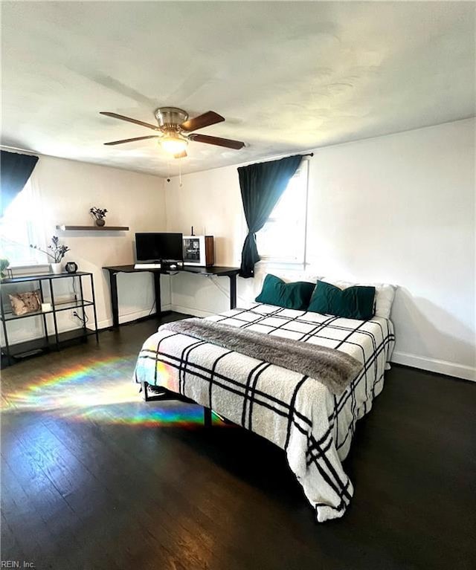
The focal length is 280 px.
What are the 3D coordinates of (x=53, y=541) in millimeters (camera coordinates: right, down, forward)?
(-849, 1183, 1313)

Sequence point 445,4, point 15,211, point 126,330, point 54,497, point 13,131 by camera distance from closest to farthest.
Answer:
point 445,4 → point 54,497 → point 13,131 → point 15,211 → point 126,330

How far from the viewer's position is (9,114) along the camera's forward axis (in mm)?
2338

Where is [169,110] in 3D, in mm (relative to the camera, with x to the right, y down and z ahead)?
(-529, -1343, 2189)

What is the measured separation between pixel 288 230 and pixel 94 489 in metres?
3.22

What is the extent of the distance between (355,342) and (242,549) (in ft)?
4.78

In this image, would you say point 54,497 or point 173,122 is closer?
point 54,497

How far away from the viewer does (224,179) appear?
4.26m

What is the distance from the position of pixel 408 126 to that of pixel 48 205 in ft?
13.6

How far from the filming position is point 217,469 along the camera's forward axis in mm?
1729

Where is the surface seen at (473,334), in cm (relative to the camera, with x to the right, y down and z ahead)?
(222, 46, 269)

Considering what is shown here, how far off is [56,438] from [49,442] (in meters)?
0.05

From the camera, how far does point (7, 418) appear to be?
2.22 m

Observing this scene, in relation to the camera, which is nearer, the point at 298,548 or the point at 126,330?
the point at 298,548

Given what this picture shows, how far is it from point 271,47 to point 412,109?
4.78 ft

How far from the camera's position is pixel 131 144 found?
3117 mm

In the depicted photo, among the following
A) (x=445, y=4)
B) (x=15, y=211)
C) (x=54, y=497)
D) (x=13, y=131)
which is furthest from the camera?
(x=15, y=211)

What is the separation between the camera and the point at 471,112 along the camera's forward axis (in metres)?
2.40

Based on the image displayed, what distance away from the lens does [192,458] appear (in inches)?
71.3

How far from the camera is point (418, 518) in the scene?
141cm

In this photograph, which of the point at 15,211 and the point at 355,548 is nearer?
the point at 355,548

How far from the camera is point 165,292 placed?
522cm

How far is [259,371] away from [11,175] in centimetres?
350
